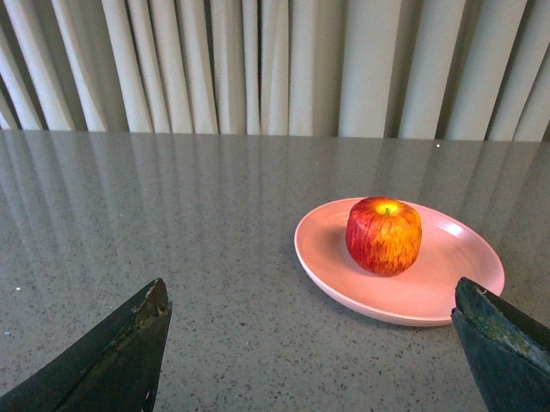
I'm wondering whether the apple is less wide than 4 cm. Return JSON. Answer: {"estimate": false}
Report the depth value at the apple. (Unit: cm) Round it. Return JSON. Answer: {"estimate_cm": 30}
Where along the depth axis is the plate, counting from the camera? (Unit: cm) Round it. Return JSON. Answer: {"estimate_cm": 32}
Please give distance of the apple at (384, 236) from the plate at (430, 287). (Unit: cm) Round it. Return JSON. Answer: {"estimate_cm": 7}
